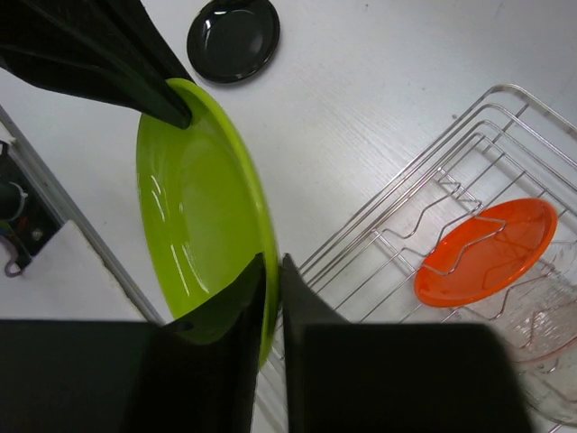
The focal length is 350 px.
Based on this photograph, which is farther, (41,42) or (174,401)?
(41,42)

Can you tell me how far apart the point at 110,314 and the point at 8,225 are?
251 millimetres

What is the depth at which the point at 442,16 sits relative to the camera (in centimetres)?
46.9

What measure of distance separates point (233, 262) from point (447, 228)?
332 mm

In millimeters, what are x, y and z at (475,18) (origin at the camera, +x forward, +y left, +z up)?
(458, -245, 267)

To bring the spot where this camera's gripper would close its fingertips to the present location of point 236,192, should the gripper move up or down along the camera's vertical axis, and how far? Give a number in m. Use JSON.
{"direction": "up", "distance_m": 0.031}

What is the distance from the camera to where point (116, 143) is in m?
0.57

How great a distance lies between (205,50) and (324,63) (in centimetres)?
18.9

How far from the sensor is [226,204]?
18.9 cm

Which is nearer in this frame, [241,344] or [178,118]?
[241,344]

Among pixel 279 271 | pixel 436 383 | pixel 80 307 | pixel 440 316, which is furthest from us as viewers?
pixel 80 307

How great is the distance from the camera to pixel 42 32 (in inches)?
5.71

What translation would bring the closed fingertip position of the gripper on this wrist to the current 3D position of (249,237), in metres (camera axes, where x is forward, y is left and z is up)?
(0.027, 0.013, 0.009)

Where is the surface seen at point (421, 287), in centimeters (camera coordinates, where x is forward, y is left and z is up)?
(37.4, -14.1, -7.0)

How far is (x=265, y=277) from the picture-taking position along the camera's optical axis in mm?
127

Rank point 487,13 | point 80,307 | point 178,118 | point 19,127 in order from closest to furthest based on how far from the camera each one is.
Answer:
point 178,118 < point 487,13 < point 80,307 < point 19,127

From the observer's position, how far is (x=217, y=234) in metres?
0.20

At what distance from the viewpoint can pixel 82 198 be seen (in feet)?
1.89

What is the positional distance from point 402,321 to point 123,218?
0.44 meters

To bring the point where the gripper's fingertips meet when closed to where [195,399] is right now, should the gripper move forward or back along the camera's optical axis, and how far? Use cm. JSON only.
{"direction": "back", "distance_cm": 10.0}

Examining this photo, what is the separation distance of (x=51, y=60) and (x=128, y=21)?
0.162 feet

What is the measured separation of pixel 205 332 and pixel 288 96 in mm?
484

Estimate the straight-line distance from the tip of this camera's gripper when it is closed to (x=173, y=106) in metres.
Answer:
0.09

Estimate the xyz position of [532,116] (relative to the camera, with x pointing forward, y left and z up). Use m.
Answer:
(0.426, -0.297, 0.128)

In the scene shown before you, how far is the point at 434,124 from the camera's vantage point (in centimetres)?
45.4

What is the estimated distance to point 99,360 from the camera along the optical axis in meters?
0.03
